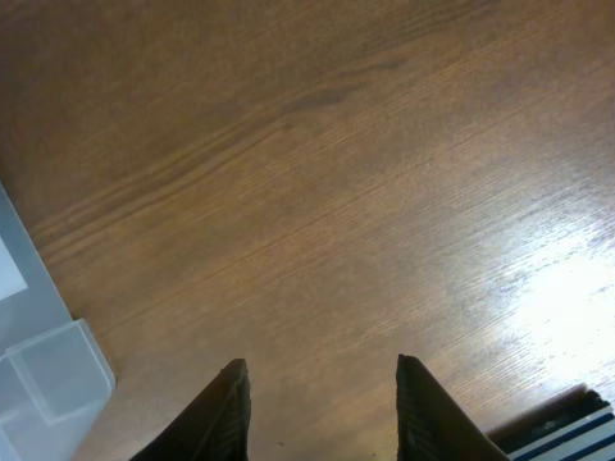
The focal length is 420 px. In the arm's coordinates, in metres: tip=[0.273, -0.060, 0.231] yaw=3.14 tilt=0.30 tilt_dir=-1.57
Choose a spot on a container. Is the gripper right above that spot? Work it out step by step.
Container: pixel (10, 378)
Spot straight below the gripper: (314, 233)
Error right in the picture ≈ -0.259 m
Error up in the picture ≈ -0.126 m
Picture right, in the arm's axes = (cos(yaw), sin(yaw)) = (cos(3.14), sin(3.14)) = (-1.000, 0.002)
Picture up, in the arm's axes = (-sin(yaw), cos(yaw)) = (-0.002, -1.000)
Move = error right × picture right + error up × picture up = -0.259 × (-1.000, 0.002) + (-0.126) × (-0.002, -1.000) = (0.259, 0.125) m
Goal = tip + move = (0.273, -0.060) + (0.259, 0.125) = (0.532, 0.065) m
Distance to move = √(0.259² + 0.125²) = 0.288 m
Lined up (within 0.02 m)? 0.288 ≥ 0.02, so no
